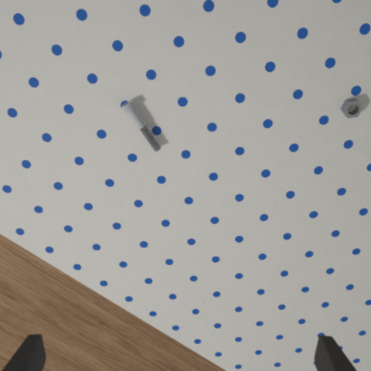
What distance is the bolt at (141, 124) from the robot's fingertips in inches? Roughly is fine.
11 inches.
What distance is the nut at (355, 111) from the robot's fingertips in inches? Roughly is fine.
13 inches.
